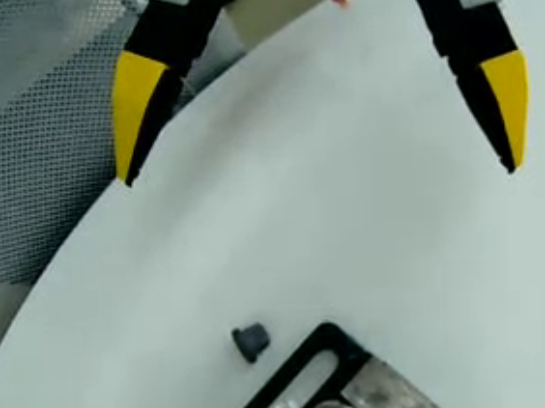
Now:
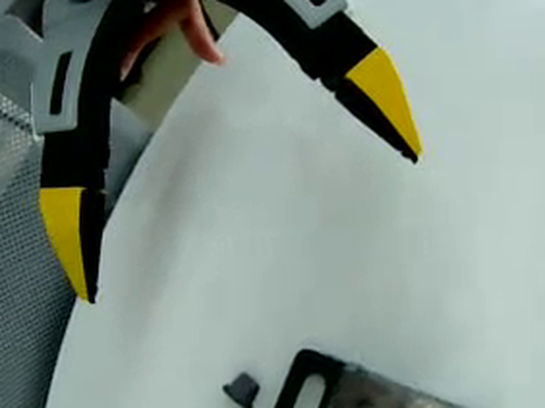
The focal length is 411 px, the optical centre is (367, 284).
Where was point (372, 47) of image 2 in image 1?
[512, 48]
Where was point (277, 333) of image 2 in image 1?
[302, 296]
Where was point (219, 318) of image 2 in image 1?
[250, 258]
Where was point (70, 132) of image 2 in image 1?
[178, 7]
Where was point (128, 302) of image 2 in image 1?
[159, 206]
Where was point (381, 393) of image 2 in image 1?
[401, 395]
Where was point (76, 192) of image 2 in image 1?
[159, 68]
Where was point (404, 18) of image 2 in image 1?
[525, 39]
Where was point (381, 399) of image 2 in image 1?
[399, 401]
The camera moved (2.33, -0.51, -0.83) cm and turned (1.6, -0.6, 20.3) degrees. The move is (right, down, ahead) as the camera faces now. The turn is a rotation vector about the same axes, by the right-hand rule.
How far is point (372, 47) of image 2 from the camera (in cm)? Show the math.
In image 1: (512, 48)
Lens distortion: too large to triangulate
Depth ~ 14.6 cm
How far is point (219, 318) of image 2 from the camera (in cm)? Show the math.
In image 1: (250, 258)
Lens distortion: too large to triangulate
Depth ~ 21.8 cm
